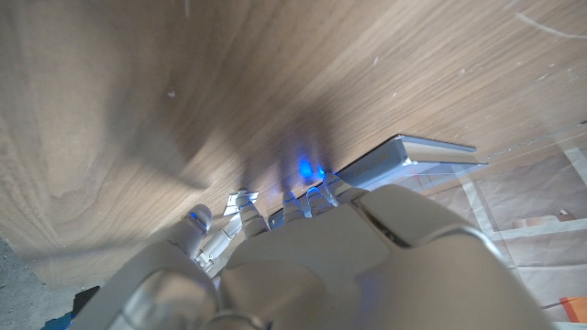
Operator: The point at 88,148 closer than the point at 180,174? Reply YES or NO.
Robot: YES
Operator: Guess how far the point at 152,215 is from the lens. Report lengths in millimetres.
Robot: 202 mm
Operator: How much farther from the camera is the point at 470,201 than the point at 450,42 (millimetres)?
Robot: 416 mm
Operator: i need the depth for the point at 281,91
Report lengths in millimetres.
Robot: 92 mm
